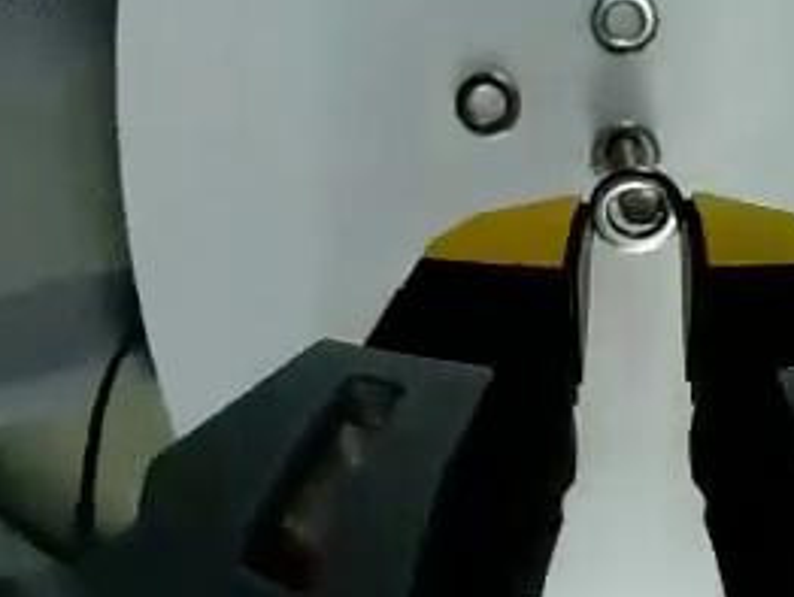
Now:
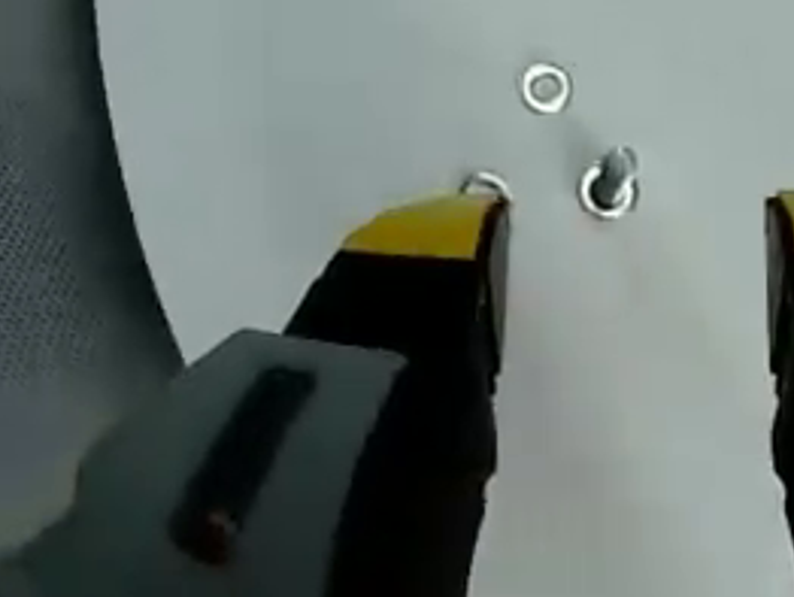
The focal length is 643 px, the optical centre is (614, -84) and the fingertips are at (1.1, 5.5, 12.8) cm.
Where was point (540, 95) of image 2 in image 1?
[615, 26]
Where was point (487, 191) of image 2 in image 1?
[500, 101]
